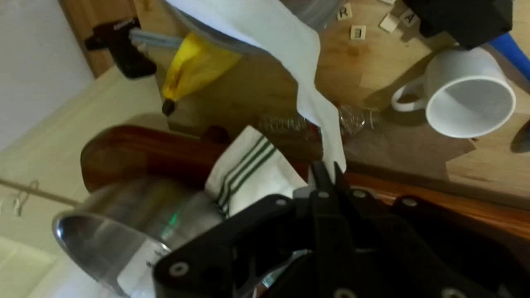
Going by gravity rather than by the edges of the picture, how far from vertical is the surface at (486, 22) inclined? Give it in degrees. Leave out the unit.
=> 73
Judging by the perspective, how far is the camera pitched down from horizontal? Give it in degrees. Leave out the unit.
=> 44
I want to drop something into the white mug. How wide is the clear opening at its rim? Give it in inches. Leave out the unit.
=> 2.9
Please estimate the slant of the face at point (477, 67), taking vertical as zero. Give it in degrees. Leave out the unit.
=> 3
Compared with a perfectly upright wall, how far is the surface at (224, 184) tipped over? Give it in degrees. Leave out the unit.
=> 39
